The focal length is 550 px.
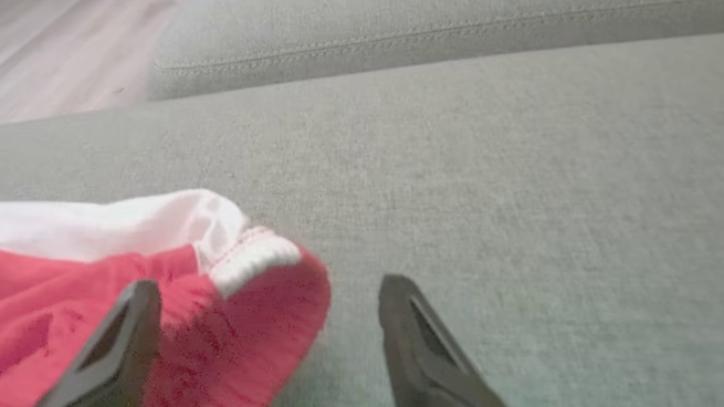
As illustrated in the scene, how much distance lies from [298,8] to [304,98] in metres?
0.226

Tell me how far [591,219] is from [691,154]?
0.053 m

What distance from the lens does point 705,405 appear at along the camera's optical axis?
0.131 meters

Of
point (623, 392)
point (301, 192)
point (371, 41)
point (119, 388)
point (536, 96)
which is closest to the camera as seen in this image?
point (119, 388)

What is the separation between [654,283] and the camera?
16.1 cm

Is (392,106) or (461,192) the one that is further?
(392,106)

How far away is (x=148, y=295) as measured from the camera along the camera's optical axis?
0.094m

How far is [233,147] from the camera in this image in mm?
249

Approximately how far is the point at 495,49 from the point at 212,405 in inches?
15.98

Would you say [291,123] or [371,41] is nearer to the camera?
[291,123]

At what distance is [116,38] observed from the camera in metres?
1.658

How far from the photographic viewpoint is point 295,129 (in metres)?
0.256

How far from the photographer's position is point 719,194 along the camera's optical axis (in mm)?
190

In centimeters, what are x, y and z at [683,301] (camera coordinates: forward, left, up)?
(15.5, -8.3, -2.6)

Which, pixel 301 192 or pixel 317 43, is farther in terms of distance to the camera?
pixel 317 43

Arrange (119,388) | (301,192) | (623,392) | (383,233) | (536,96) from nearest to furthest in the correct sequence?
(119,388) → (623,392) → (383,233) → (301,192) → (536,96)

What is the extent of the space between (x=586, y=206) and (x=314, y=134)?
0.377ft

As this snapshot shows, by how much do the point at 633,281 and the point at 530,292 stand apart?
28 mm

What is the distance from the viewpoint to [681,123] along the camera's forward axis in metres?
0.227

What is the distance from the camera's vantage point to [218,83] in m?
0.473

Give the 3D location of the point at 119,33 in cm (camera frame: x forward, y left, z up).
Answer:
(169.1, 77.6, 55.2)

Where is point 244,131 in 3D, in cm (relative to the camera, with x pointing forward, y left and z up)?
(26.4, 5.7, 3.6)

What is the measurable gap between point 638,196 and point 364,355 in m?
0.107
